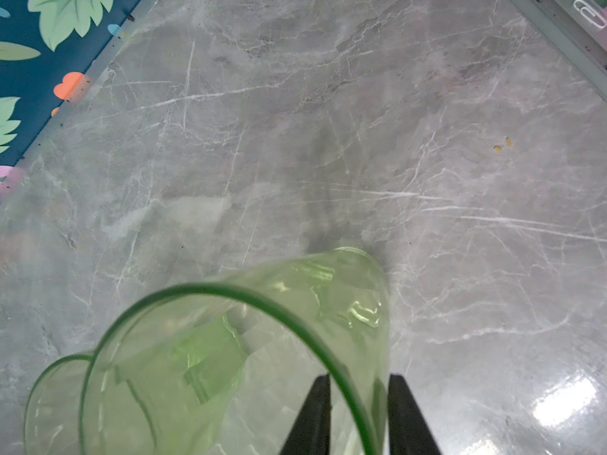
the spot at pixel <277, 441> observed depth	9.1 in
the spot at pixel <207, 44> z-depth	9.9 in
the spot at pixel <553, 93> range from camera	6.2 in
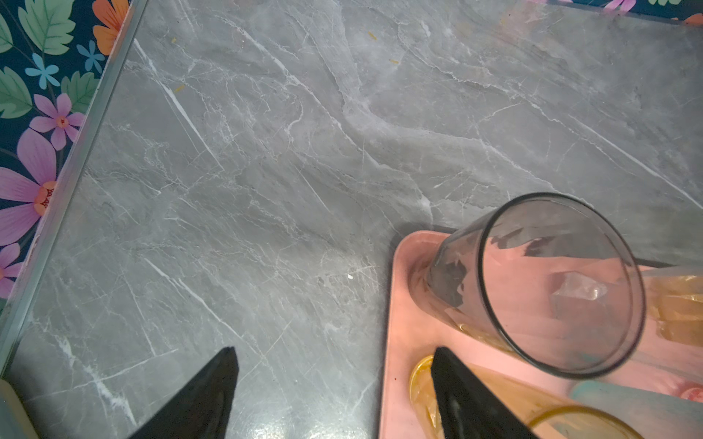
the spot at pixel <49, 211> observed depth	10.3 in
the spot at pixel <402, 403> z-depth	9.0 in
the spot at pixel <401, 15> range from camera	13.4 in
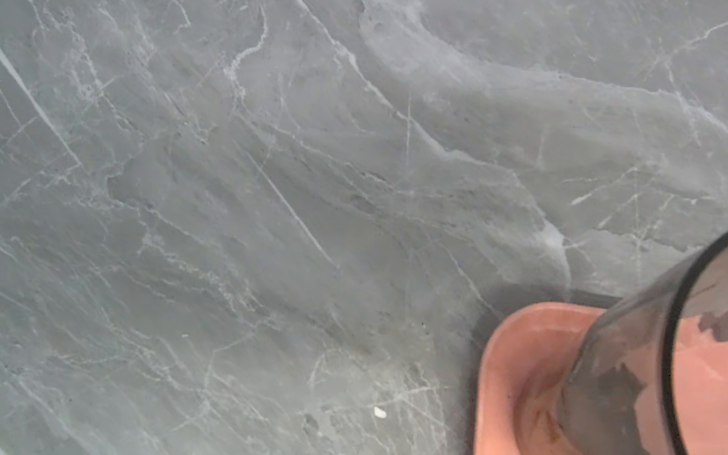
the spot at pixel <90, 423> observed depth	9.7 in
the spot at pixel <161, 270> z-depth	10.7 in
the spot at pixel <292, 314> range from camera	10.6 in
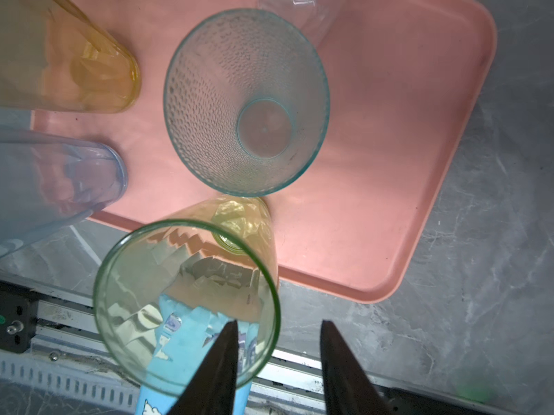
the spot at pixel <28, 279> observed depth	10.2 in
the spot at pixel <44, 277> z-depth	10.2 in
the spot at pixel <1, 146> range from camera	5.0 in
